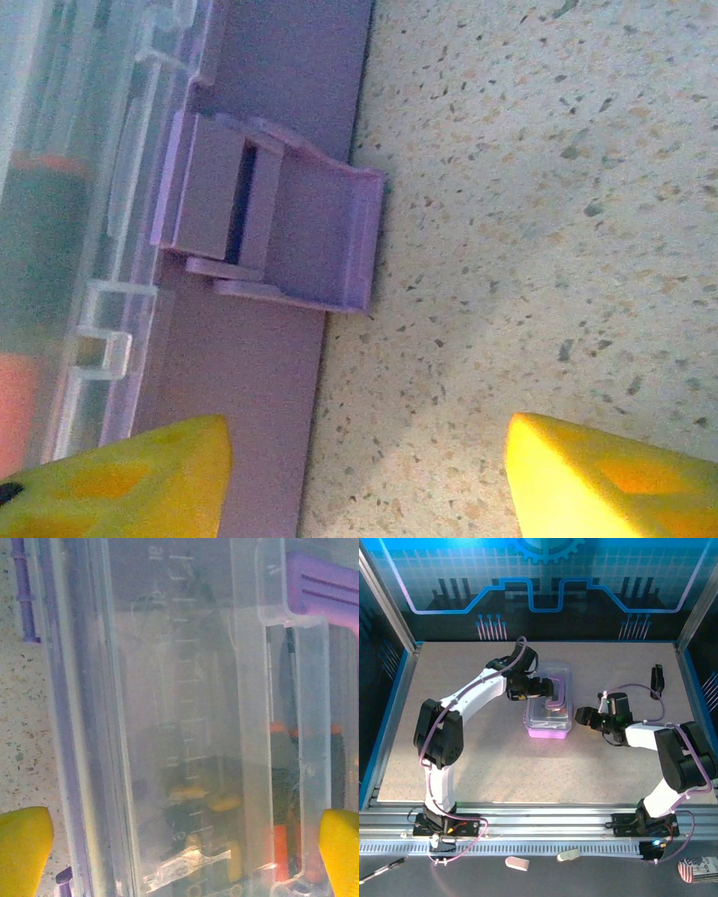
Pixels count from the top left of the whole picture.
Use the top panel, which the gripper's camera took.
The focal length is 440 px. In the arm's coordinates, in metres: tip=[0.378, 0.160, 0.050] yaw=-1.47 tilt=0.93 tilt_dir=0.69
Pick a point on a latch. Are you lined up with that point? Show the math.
Latch: at (280, 224)
Spot straight below the gripper: (450, 426)
Offset right in the image ≈ -0.035 m
Offset up in the image ≈ 0.058 m
Image right, in the arm's axes = (cos(yaw), sin(yaw)) = (cos(-1.47), sin(-1.47)) = (0.101, -0.995)
Image up, in the arm's axes = (-sin(yaw), cos(yaw)) = (0.995, 0.101)
Move = offset right · image right + offset up · image up = -0.035 · (0.101, -0.995) + 0.058 · (0.995, 0.101) = (0.054, 0.041) m
New position = tip + move = (0.378, 0.160) + (0.054, 0.041) = (0.432, 0.201) m
Length of the move = √(0.054² + 0.041²) = 0.068 m
Lined up (within 0.02 m)? 0.068 ≥ 0.02, so no
